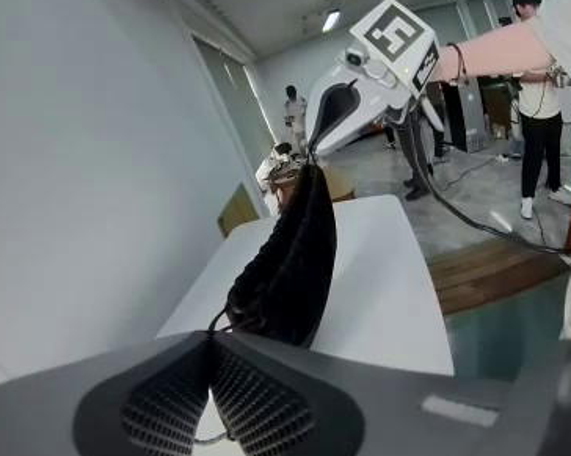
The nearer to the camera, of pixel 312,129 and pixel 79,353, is pixel 312,129.
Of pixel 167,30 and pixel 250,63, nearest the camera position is pixel 167,30.
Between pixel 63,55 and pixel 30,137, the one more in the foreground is pixel 30,137.
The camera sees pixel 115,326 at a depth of 51 cm.
